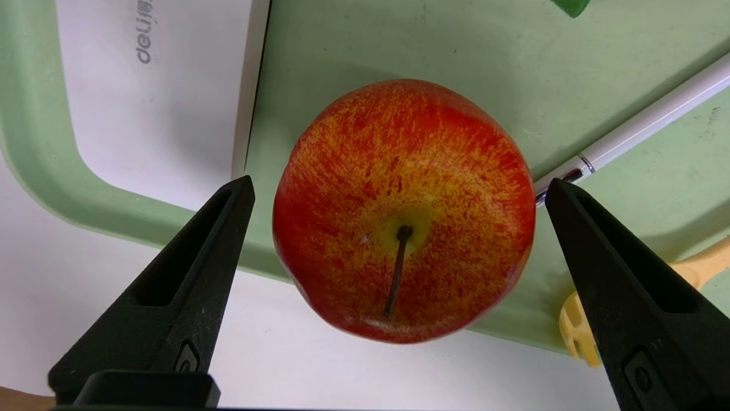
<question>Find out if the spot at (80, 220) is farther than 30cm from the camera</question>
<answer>No</answer>
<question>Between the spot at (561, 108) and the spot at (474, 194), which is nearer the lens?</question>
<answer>The spot at (474, 194)</answer>
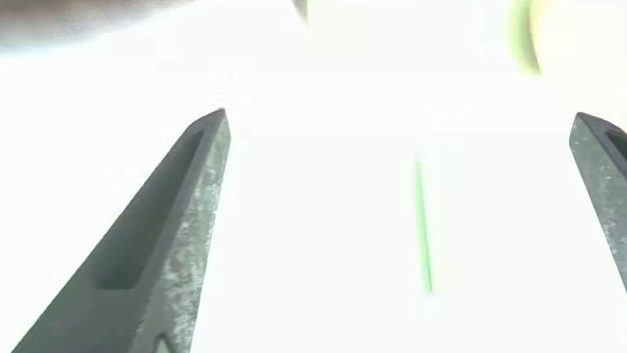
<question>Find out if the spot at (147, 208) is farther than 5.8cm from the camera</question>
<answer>Yes</answer>
